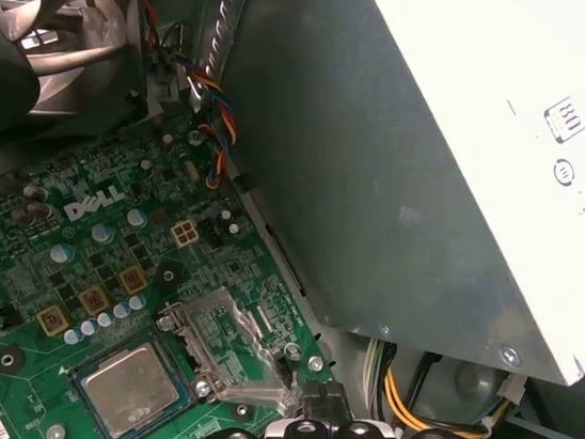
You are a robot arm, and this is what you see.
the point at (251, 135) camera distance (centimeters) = 18.9
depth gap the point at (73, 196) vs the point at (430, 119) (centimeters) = 10.6
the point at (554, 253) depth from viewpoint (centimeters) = 9.3
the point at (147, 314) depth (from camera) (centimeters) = 19.8
